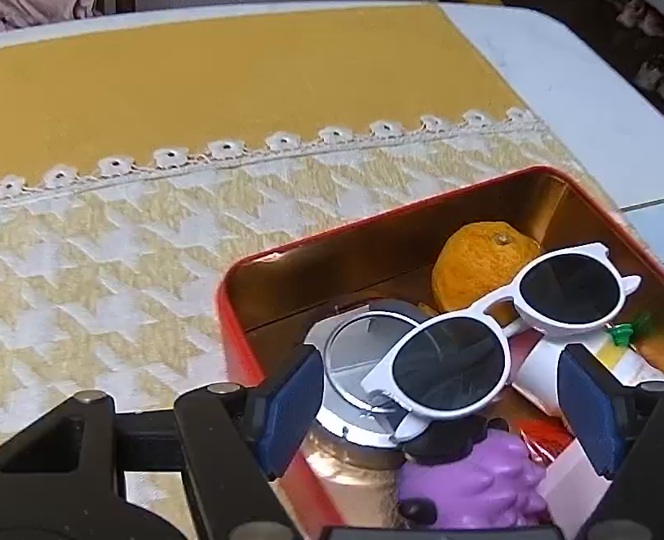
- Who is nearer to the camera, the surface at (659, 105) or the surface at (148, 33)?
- the surface at (148, 33)
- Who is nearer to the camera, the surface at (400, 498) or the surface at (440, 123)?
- the surface at (400, 498)
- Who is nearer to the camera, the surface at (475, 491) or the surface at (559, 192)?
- the surface at (475, 491)
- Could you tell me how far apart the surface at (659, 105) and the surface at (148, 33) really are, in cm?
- 188.4 cm
